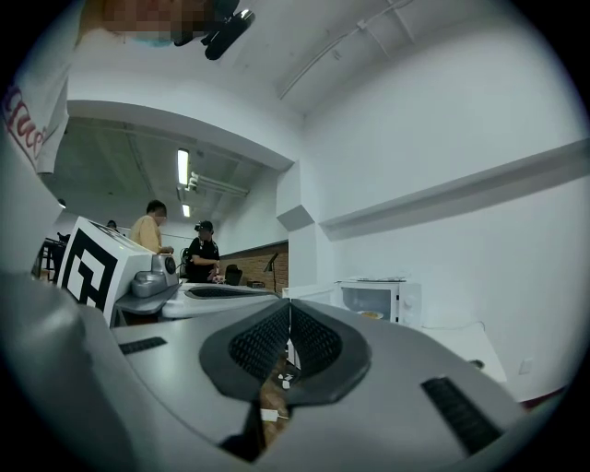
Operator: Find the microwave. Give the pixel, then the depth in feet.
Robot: [376, 300], 3 ft
